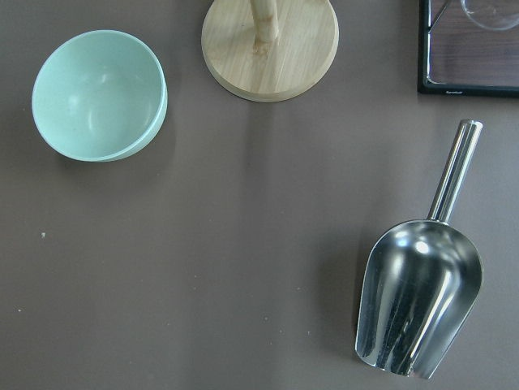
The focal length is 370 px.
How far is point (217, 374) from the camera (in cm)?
36.6
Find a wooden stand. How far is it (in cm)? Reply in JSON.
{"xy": [270, 45], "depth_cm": 40.5}
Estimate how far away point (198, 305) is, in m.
0.378
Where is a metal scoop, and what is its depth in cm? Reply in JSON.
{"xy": [418, 296], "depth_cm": 34.2}
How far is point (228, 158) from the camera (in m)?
0.399
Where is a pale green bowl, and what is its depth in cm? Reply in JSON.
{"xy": [98, 93], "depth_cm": 41.0}
